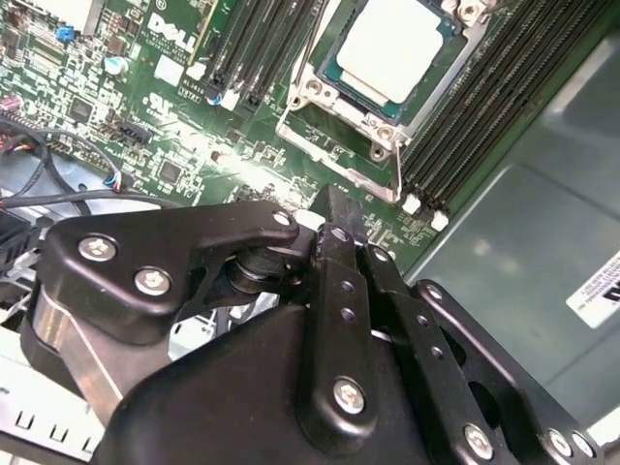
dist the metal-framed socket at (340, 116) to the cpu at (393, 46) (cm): 4
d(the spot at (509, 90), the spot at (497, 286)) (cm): 11
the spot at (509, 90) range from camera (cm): 21
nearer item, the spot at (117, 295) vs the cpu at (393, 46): spot at (117, 295)
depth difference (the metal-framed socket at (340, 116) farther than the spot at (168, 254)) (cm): 13
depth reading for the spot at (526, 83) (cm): 21
